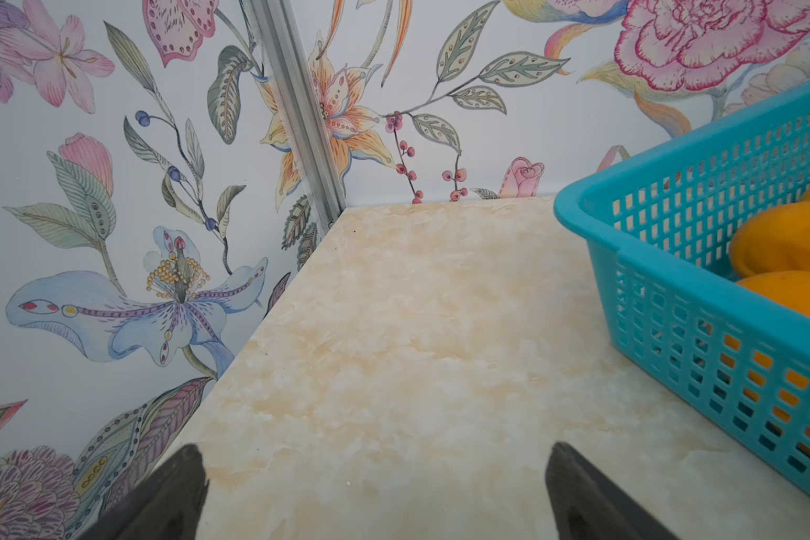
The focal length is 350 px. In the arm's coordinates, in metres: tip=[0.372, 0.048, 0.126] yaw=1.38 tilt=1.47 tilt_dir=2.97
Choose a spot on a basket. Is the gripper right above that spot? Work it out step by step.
Basket: pixel (695, 340)
Going straight down, the gripper lands: below the picture
Error right in the picture ≈ 0.143 m
Error up in the picture ≈ 0.069 m
Picture right, in the arm's axes = (cos(yaw), sin(yaw)) = (cos(1.38), sin(1.38)) = (0.190, 0.982)
Picture up, in the arm's axes = (-sin(yaw), cos(yaw)) = (-0.982, 0.190)
Move = error right × picture right + error up × picture up = 0.143 × (0.190, 0.982) + 0.069 × (-0.982, 0.190) = (-0.041, 0.154) m
Target = tip + move = (0.372, 0.048) + (-0.041, 0.154) = (0.331, 0.202) m
Length of the move = √((-0.041)² + 0.154²) = 0.159 m
Lined up (within 0.02 m)? 0.159 ≥ 0.02, so no
